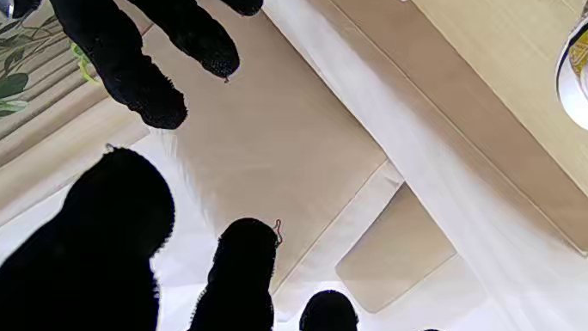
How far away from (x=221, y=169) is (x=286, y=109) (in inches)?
4.40

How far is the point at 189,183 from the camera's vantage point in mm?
584

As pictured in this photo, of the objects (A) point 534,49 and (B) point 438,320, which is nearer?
(A) point 534,49

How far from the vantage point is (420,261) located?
1.772 feet

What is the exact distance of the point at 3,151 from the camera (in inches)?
24.99

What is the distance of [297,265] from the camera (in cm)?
56.0

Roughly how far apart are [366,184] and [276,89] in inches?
6.55

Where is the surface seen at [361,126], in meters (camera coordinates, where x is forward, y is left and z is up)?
(0.577, -0.082, 0.047)

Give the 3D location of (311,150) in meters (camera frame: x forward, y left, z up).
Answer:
(0.580, -0.021, 0.018)

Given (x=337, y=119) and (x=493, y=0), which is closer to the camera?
(x=493, y=0)

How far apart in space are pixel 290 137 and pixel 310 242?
0.13 m

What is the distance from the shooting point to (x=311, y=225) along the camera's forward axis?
56.4cm

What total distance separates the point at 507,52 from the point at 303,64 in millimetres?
290

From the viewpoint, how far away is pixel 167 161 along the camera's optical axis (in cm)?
59.3

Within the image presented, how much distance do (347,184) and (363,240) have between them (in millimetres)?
68

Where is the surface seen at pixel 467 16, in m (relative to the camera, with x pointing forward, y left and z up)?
(0.383, -0.140, 0.121)

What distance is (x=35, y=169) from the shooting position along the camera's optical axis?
0.61 m

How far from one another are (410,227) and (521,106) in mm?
198

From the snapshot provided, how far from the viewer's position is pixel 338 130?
581 millimetres

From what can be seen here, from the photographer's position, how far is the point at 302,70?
605 millimetres
